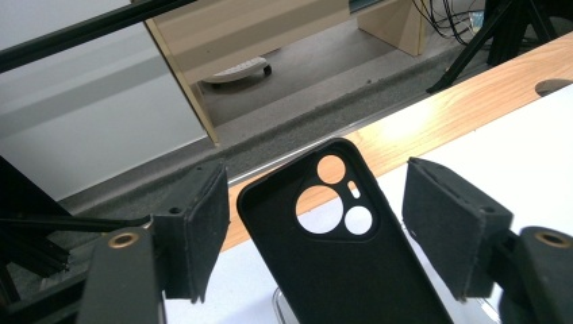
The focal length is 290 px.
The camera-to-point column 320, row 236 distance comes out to 17 centimetres.
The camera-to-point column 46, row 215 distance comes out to 105 centimetres.
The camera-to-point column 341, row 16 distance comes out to 131 centimetres.
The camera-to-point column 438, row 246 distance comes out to 9 centimetres.
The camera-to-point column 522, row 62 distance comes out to 41 centimetres.
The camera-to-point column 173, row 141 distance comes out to 135 centimetres.
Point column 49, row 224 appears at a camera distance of 101 centimetres.
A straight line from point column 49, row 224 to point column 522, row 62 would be 136 centimetres long.
